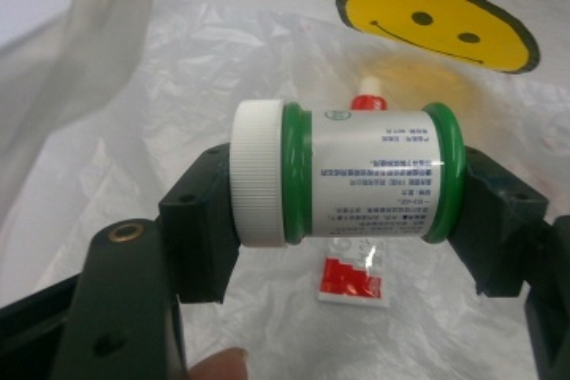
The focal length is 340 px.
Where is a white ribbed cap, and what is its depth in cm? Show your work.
Pixel: (255, 220)
Edge pixels: (230, 174), (280, 173)
Span in pixels = √((280 - 230)² + (174 - 173)²) = 50 px
Real span ≈ 1.3 cm
Distance from the camera = focal length · real span / span in pixels = 340 · 1.3 / 50 = 8.8 cm
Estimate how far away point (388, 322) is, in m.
0.161
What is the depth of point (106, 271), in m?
0.062
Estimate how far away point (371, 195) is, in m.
0.088
